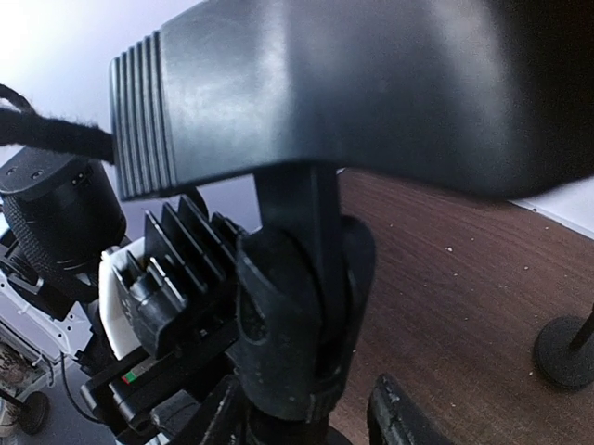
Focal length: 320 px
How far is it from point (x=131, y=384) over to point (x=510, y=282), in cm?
Approx. 49.7 centimetres.
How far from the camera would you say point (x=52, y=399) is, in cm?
Approx. 46.4 centimetres.
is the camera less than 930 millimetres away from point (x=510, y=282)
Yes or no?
Yes.
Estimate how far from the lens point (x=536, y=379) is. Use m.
Approx. 0.287 metres.
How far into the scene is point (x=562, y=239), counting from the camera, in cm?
Approx. 41.8 centimetres.
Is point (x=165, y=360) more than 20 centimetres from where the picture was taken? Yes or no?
No.
